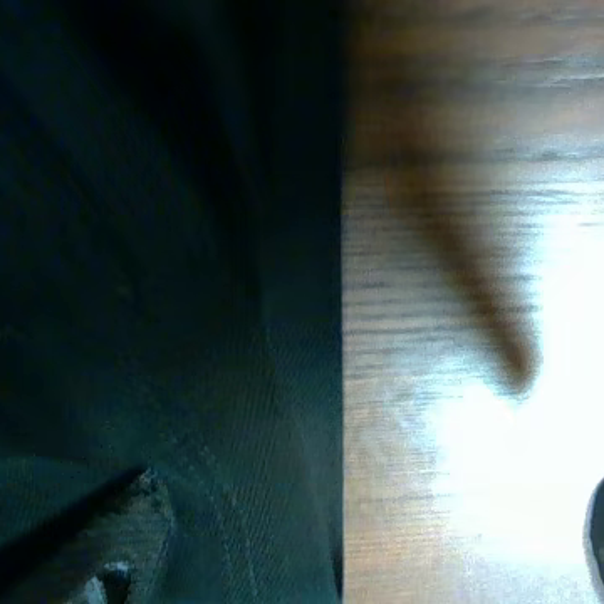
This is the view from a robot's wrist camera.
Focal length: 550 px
Lining my fingers up with the dark cloth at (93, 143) takes a sideways move of 4.0 cm to the left.
From the wrist cam's viewpoint, getting the tool on the dark cloth means going up.
The along-axis distance from the fingertips to the dark cloth works out to 0.6 cm.
